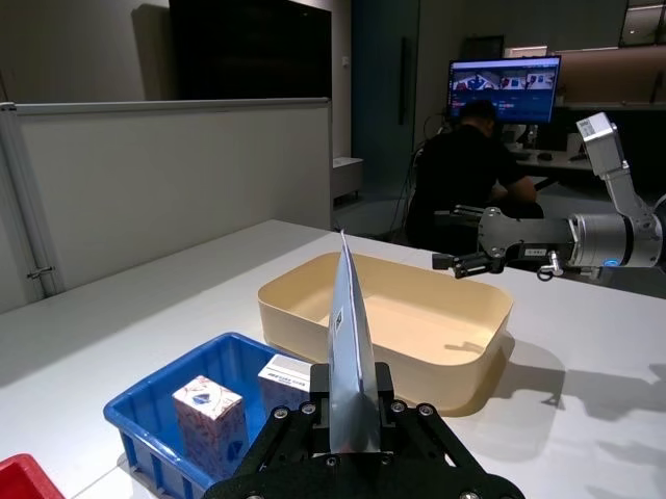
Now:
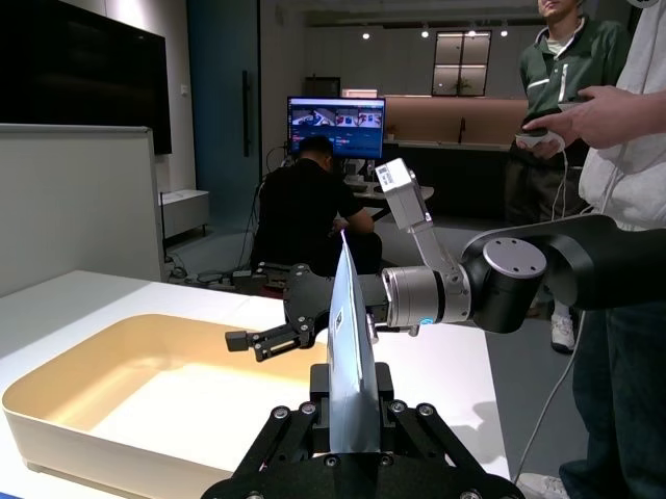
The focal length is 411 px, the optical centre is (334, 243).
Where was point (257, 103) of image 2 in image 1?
[415, 70]
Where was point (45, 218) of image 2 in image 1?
[253, 176]
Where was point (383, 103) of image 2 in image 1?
[558, 61]
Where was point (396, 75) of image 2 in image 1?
[574, 26]
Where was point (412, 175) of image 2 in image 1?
[614, 126]
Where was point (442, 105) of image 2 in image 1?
[632, 58]
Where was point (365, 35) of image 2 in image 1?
out of view
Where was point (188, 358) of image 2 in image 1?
[371, 291]
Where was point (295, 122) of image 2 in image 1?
[455, 87]
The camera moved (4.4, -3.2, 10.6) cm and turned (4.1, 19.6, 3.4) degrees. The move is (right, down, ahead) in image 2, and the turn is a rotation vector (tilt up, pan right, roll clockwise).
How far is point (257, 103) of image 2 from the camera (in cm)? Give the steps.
In image 1: (415, 70)
Lens distortion: small
With the camera's turn undone = (415, 70) rotated by (-4.1, -19.6, -3.4) degrees = (263, 104)
Disparity in x = 263 − 257 = 6 px, too small to triangulate
Depth ≈ 364.6 cm
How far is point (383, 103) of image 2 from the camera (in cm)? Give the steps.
In image 1: (558, 61)
Lens distortion: small
With the camera's turn undone = (558, 61) rotated by (-4.1, -19.6, -3.4) degrees = (387, 105)
Disparity in x = 387 − 383 = 4 px, too small to triangulate
Depth ≈ 216.5 cm
